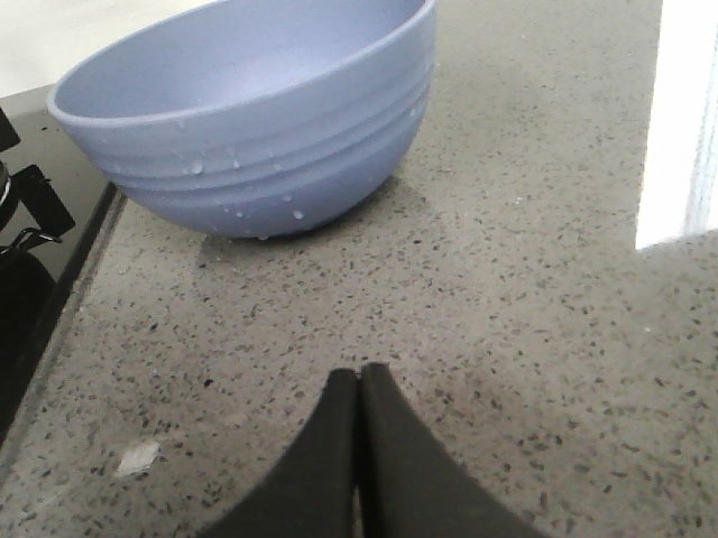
Of the lighter blue bowl at (248, 112) and the speckled grey tabletop at (516, 281), the one in front from the camera's view is the lighter blue bowl.
Of the spot at pixel (196, 361) and the spot at pixel (342, 466), the one in front from the camera's view is the spot at pixel (342, 466).
Of the spot at pixel (573, 426) and the spot at pixel (404, 186), the one in front from the camera's view is the spot at pixel (573, 426).
Of the spot at pixel (327, 145) and the spot at pixel (126, 223), the one in front from the camera's view is the spot at pixel (327, 145).
The scene depth at the spot at pixel (414, 376) is 6.3 inches.
The distance of the spot at pixel (414, 376) from the speckled grey tabletop at (516, 281) is about 1.9 inches.
